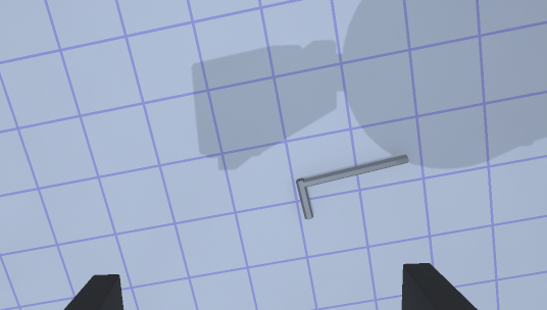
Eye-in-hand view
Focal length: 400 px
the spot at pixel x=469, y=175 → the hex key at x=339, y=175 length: 5.9cm
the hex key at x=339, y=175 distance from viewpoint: 18.0cm
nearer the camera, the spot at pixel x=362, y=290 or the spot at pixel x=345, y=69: the spot at pixel x=345, y=69
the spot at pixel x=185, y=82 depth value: 16.9cm
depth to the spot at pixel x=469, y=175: 18.7cm
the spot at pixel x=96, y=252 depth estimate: 18.8cm
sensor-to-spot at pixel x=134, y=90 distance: 16.9cm
